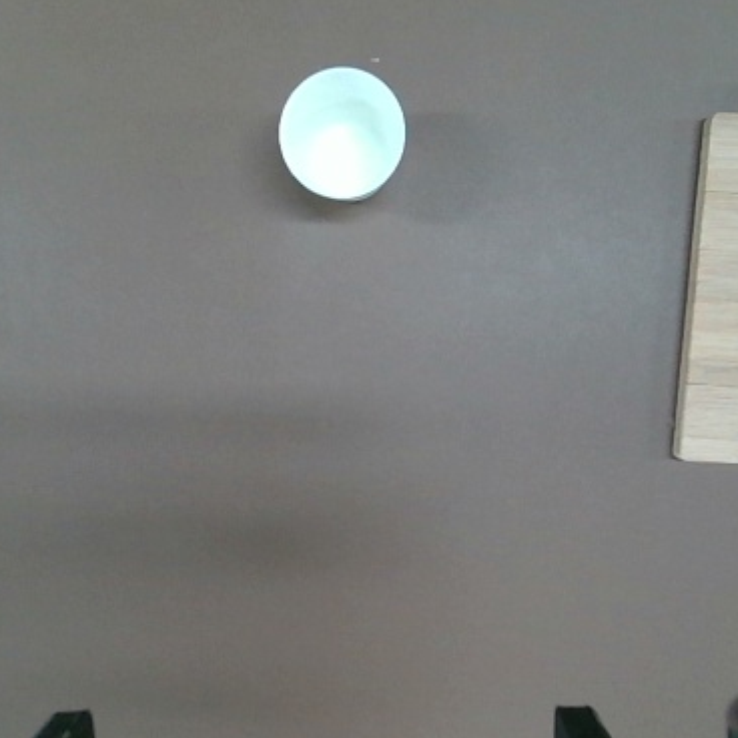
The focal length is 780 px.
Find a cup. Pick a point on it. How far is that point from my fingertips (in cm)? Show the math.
Where the fingertips would meet: pixel (324, 719), depth ≈ 16.4 cm
Cup: pixel (341, 131), depth ≈ 54.0 cm
Ahead = object depth - fingertip depth = 54.0 - 16.4 = 37.6 cm
Right of the fingertips ≈ -1.3 cm
Down from the fingertips ≈ -27.3 cm
Total distance = √(ahead² + right² + down²) = √(37.6² + (-1.3)² + (-27.3)²) = 46.5 cm
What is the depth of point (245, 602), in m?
0.597
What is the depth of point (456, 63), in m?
0.535
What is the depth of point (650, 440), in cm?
56.5
